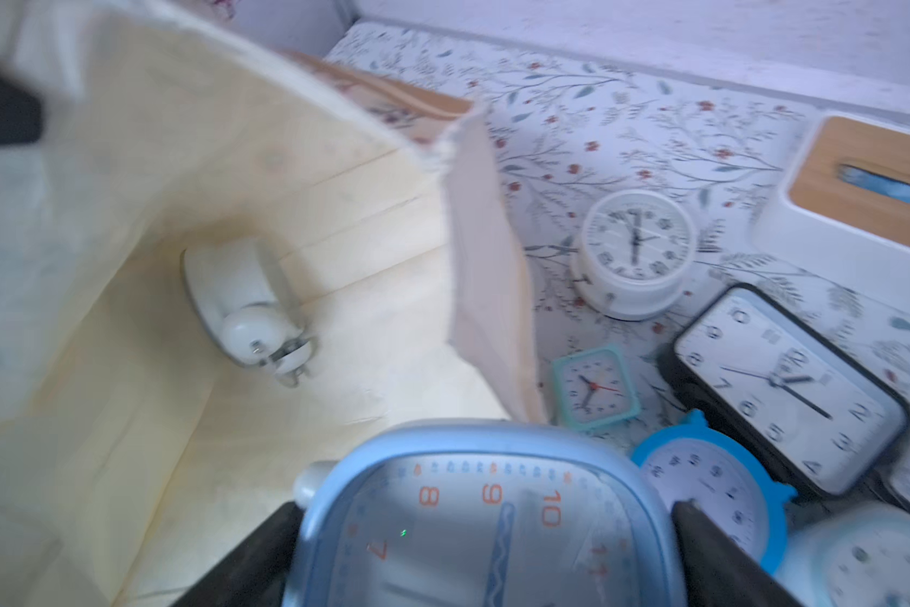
how wide the light-blue square alarm clock @ (598, 401) is?

2.6 in

